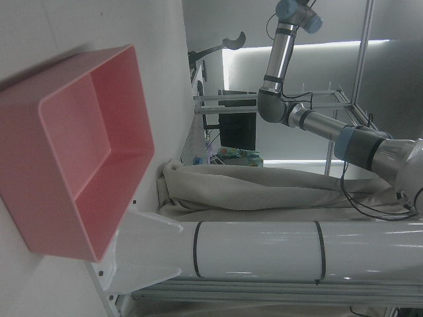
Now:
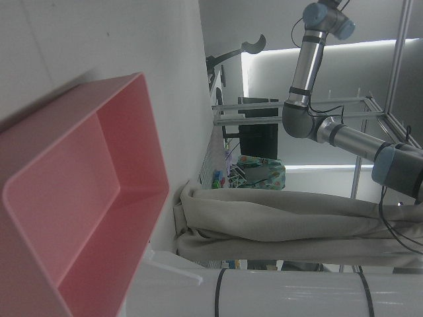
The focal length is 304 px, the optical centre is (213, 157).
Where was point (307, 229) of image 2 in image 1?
[277, 199]
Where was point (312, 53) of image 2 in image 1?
[284, 44]
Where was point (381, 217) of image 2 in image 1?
[342, 189]
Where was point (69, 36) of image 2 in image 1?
[70, 11]
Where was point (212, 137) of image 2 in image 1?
[193, 125]
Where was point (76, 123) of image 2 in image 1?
[84, 72]
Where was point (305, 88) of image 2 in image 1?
[278, 76]
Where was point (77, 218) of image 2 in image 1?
[76, 167]
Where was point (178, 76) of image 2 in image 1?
[161, 61]
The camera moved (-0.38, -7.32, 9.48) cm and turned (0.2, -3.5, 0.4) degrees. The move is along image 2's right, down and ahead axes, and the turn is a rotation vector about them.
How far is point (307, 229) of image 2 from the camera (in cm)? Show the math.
Same point in image 1: (277, 199)
Lens distortion: small
Without the rotation = (277, 199) rotated by (-0.2, 3.5, -0.4) degrees = (297, 200)
Parallax in y = 200 - 229 = -29 px
Pixels from centre = 200 - 157 = 43 px
Depth = (focal length · move down - pixels from centre · move ahead) / parallax = (304 · (-7.32) - 43 · 9.48) / (-29) = (-2225.28 - 407.64) / (-29) = -2632.92 / (-29) = 90.8 cm
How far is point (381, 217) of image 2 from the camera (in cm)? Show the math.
Same point in image 1: (342, 189)
Lens distortion: small
Without the rotation = (342, 189) rotated by (-0.2, 3.5, -0.4) degrees = (365, 190)
Parallax in y = 190 - 217 = -27 px
Pixels from centre = 190 - 157 = 33 px
Depth = (focal length · move down - pixels from centre · move ahead) / parallax = (304 · (-7.32) - 33 · 9.48) / (-27) = (-2225.28 - 312.84) / (-27) = -2538.12 / (-27) = 94.0 cm
